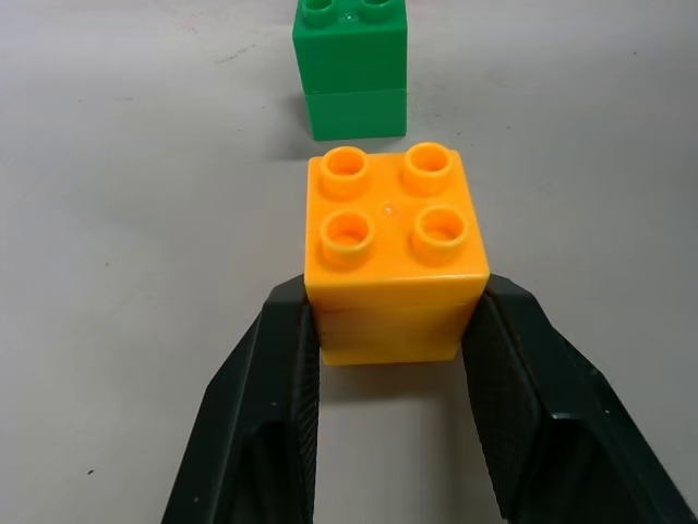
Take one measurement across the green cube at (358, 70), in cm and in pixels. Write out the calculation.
True size ≈ 3.0 cm
Edge pixels: (299, 70), (407, 70)
Apparent size = 407 - 299 = 108 px
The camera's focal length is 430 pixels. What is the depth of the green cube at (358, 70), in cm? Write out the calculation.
Depth = focal length * true size / apparent size = 430 * 3.0 / 108 = 11.9 cm
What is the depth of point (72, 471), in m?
0.086
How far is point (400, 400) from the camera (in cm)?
8.5
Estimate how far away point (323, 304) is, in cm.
7.7
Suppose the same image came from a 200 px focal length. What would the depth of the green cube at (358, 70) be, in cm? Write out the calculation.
Depth = focal length * true size / apparent size = 200 * 3.0 / 108 = 5.6 cm
